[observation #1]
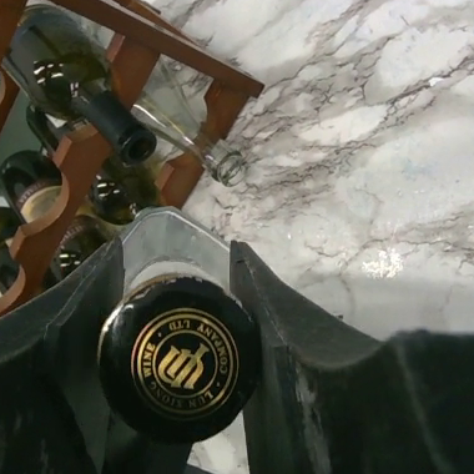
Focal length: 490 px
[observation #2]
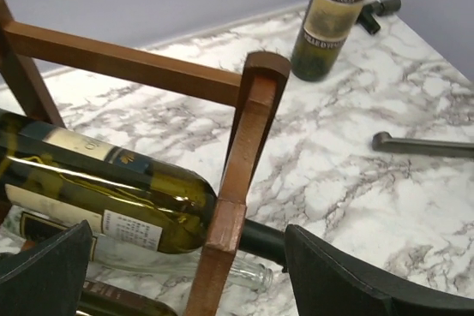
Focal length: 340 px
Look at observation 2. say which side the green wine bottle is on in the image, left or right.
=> right
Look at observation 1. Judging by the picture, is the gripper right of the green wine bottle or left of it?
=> right
